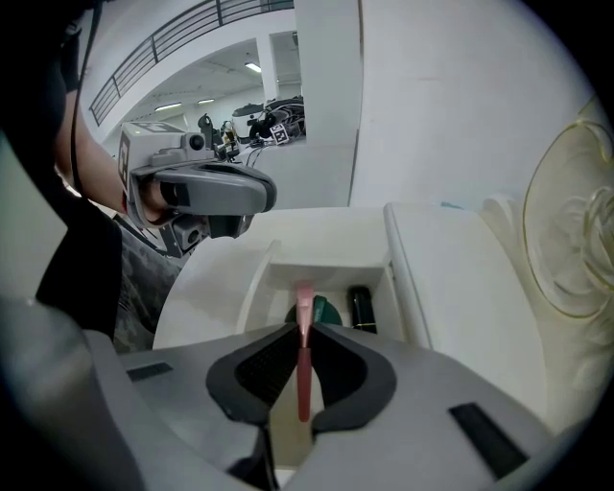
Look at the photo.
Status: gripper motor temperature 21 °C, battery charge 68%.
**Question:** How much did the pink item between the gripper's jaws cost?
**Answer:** Can't tell from the photo

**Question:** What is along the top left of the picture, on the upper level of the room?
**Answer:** A metal railing

**Question:** Find the real distance, not the image one, between the black tube near column 362, row 308 and the open drawer near column 251, row 289.
**Answer:** 10.1 cm

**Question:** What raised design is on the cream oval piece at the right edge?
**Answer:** A rose-like flower

**Question:** Estimate the camera's range to the black tube near column 362, row 308.
**Answer:** 12.9 cm

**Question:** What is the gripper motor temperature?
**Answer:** The gripper motor temperature is 21 °C.

